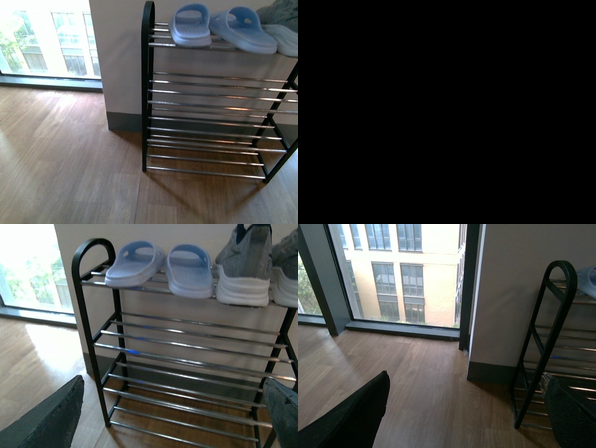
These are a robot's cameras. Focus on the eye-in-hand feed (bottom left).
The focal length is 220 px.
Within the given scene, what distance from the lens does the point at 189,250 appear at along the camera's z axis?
445mm

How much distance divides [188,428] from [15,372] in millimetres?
981

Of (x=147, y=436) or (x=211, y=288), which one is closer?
(x=211, y=288)

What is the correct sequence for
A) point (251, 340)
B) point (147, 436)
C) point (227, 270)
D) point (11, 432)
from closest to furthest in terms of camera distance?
point (11, 432) < point (227, 270) < point (251, 340) < point (147, 436)

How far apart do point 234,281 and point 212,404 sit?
0.60 meters

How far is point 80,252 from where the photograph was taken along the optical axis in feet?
1.35

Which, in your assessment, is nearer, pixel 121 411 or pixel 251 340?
pixel 251 340

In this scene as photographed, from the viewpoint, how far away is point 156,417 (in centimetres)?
76.9

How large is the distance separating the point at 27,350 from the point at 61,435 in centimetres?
146.5

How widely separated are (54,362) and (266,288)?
120.0 cm

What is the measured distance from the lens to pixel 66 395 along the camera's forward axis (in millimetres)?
84

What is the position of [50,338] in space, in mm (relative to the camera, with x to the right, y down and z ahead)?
(-659, 16, 1460)

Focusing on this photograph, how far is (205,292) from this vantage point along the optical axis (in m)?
0.37

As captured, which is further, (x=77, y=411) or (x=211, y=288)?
(x=211, y=288)

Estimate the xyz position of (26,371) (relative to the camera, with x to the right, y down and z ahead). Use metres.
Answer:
(-0.674, 0.192, 1.205)

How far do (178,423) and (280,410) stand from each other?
65.5 centimetres

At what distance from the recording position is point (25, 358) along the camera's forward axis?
128.8 cm

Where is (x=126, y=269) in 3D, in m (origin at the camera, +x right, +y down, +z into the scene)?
(-0.044, -0.132, 0.430)

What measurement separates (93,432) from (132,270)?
60.2 cm

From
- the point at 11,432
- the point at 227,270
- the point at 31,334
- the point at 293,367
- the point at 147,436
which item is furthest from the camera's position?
the point at 31,334

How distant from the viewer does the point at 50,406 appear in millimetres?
77

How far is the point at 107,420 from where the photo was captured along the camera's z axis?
2.440 feet

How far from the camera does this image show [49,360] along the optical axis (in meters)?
1.28
